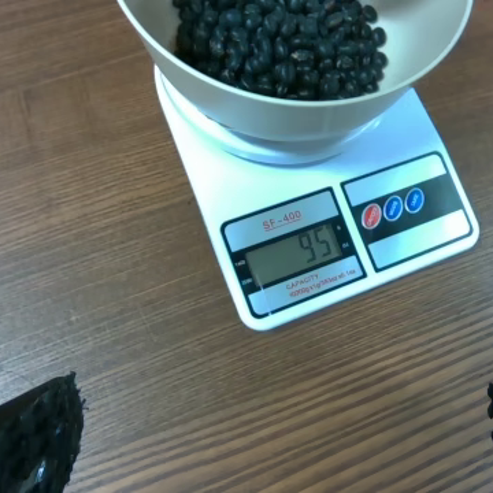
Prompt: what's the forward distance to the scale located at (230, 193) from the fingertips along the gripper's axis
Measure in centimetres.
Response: 16.4 centimetres

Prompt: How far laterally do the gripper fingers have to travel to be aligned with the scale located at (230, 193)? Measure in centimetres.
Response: left by 3.7 centimetres

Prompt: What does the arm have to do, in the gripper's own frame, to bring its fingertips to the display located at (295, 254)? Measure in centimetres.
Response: left by 0.2 centimetres / down by 3.9 centimetres / forward by 14.9 centimetres

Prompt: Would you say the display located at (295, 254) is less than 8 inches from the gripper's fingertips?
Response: yes

